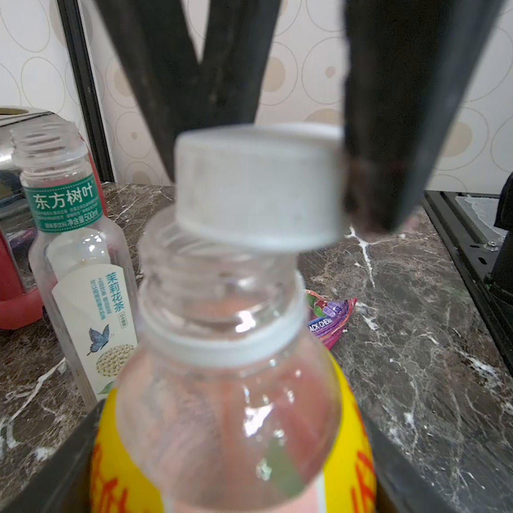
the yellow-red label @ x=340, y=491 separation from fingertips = 1.7in
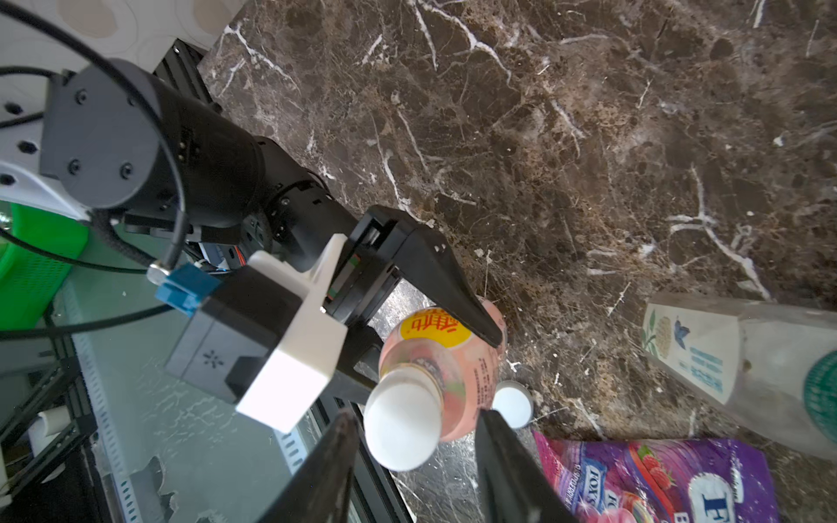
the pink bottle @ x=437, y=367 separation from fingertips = 1.6in
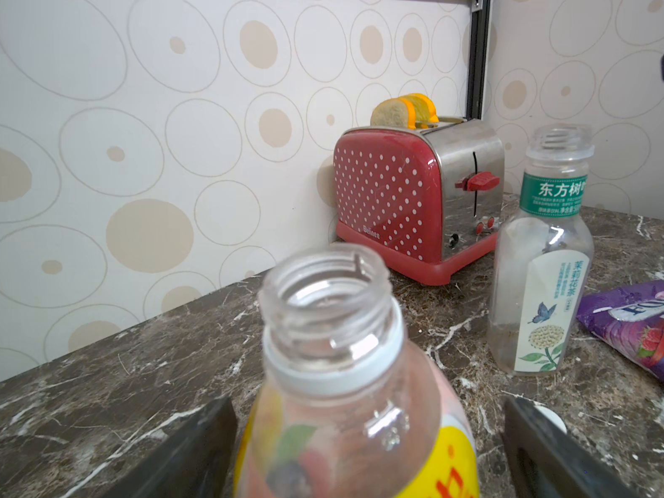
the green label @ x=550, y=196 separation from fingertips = 7.6in
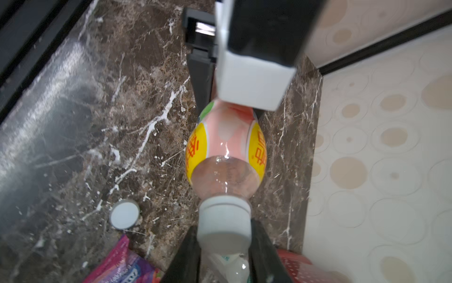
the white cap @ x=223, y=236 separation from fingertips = 0.6in
